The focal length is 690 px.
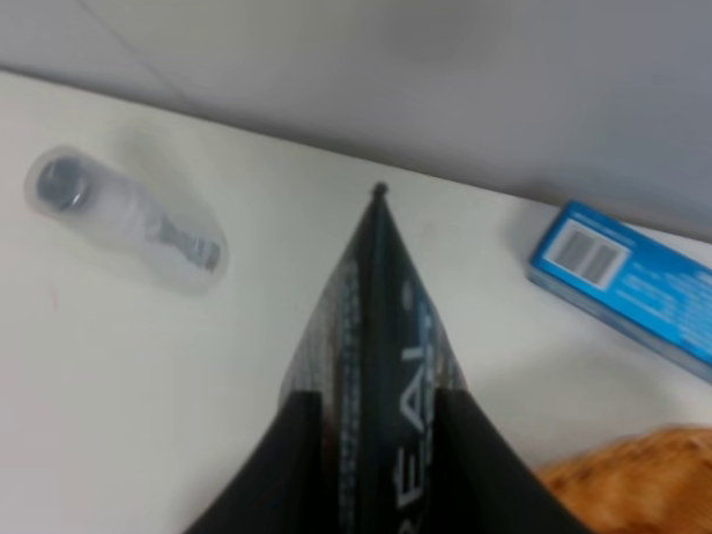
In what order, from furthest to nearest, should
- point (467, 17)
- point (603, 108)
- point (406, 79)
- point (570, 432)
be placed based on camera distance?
1. point (570, 432)
2. point (406, 79)
3. point (603, 108)
4. point (467, 17)

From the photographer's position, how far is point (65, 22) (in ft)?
1.483

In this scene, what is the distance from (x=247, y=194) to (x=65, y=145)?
6.62 inches

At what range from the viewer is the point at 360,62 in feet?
1.162

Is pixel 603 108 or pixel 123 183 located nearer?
pixel 603 108

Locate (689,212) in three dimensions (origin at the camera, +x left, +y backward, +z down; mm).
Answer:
(-185, -390, -30)

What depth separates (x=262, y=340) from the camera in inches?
18.21

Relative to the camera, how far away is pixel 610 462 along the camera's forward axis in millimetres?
297

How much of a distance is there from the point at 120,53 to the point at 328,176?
0.523 feet

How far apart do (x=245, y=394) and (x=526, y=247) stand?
0.202 meters

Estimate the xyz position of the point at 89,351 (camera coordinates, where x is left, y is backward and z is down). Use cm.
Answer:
(18.7, -49.0, 6.0)

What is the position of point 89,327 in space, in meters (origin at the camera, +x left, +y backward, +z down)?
(0.189, -0.496, 0.043)

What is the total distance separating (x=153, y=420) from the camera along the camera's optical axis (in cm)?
46.3

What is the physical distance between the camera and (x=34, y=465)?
1.555 feet

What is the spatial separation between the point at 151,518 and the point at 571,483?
10.63 inches

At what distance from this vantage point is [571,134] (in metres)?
0.350

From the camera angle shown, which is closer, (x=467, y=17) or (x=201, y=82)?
(x=467, y=17)

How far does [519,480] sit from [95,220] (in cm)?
32.3

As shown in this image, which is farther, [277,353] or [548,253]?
[277,353]

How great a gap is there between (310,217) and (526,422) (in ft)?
0.636

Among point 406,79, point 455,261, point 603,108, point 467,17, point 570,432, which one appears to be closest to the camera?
point 467,17

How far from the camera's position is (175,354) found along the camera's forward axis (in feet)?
1.554

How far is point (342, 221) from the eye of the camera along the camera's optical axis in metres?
0.470
